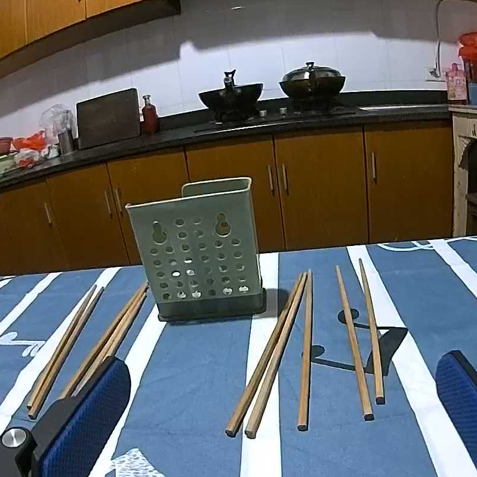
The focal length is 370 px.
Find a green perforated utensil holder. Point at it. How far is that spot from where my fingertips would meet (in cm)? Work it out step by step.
Where the fingertips would meet: pixel (287, 353), depth ≈ 12.9 cm
Green perforated utensil holder: pixel (196, 245), depth ≈ 37.7 cm
Ahead = object depth - fingertip depth = 37.7 - 12.9 = 24.8 cm
Right of the fingertips ≈ -9.2 cm
Down from the fingertips ≈ -4.3 cm
Straight-line distance = √(ahead² + right² + down²) = √(24.8² + (-9.2)² + (-4.3)²) = 26.8 cm
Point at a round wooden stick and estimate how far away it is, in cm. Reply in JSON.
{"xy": [253, 425], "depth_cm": 25.6}
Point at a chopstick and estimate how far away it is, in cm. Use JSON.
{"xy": [349, 323], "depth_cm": 36.9}
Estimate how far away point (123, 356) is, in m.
0.354
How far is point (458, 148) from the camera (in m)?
1.371
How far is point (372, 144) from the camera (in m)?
1.475
